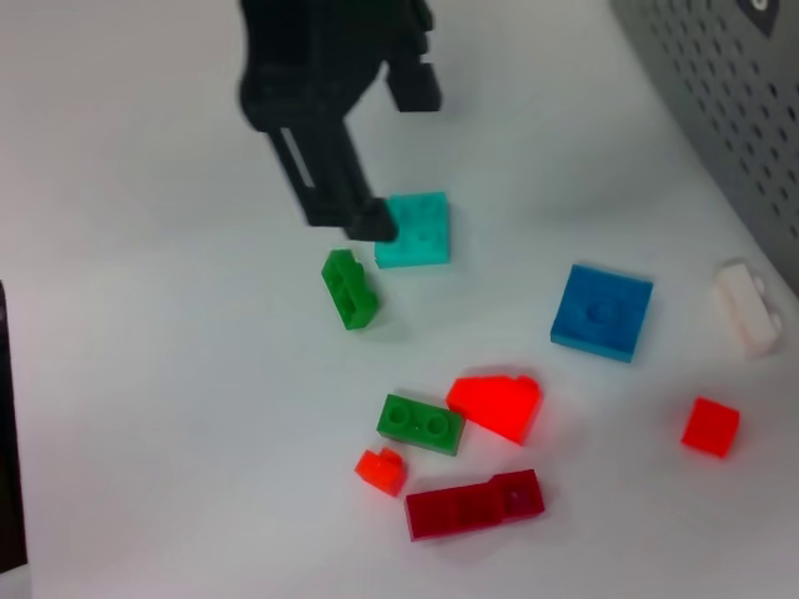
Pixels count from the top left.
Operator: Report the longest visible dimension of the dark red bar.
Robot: 4.9 cm
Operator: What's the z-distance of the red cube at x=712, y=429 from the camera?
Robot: 27.1 cm
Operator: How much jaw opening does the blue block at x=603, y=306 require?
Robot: 3.1 cm
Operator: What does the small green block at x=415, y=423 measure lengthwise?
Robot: 3.1 cm
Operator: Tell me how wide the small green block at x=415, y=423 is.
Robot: 1.6 cm
